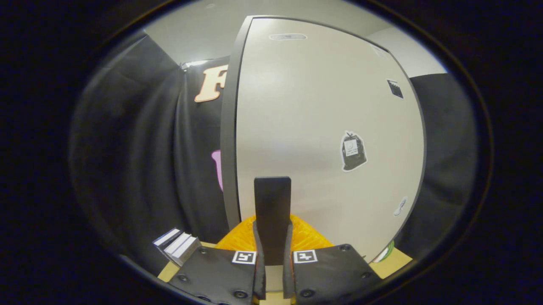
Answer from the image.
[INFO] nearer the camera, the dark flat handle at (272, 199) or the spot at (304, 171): The dark flat handle at (272, 199).
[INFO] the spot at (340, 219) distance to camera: 14 cm.
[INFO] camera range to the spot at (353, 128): 13 cm.
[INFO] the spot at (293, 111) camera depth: 12 cm.
